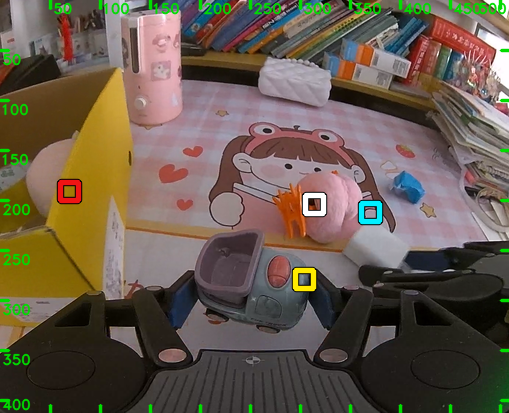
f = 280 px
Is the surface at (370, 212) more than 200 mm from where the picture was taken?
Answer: yes
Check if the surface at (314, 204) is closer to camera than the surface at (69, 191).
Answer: no
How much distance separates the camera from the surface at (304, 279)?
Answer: 124 mm
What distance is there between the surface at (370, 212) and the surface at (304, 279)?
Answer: 199 mm
